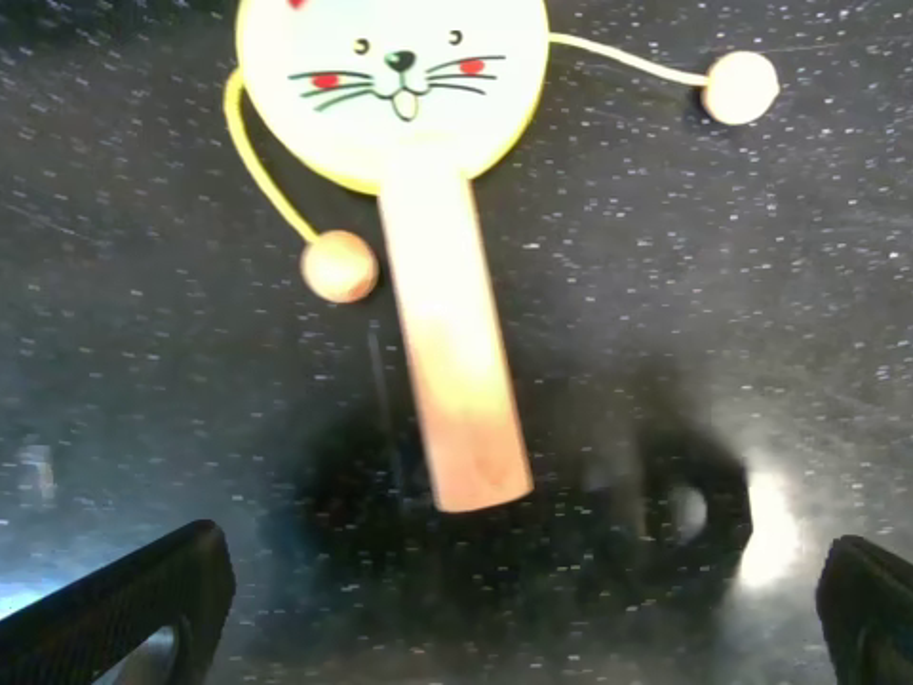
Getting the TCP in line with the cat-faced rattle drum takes 0.023m left and 0.064m up.
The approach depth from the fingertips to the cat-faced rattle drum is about 0.036m.
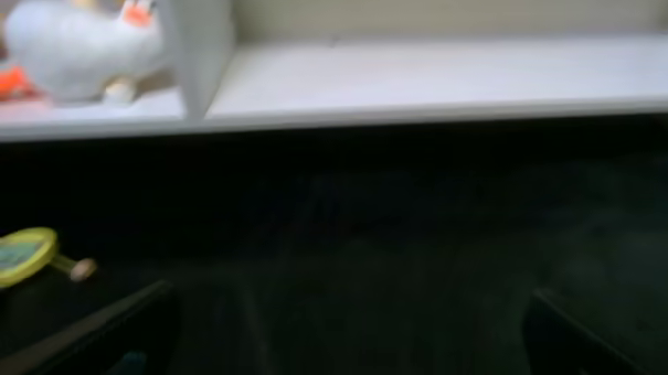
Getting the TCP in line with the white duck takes 0.197m left and 0.033m up.
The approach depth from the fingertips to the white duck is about 0.196m.
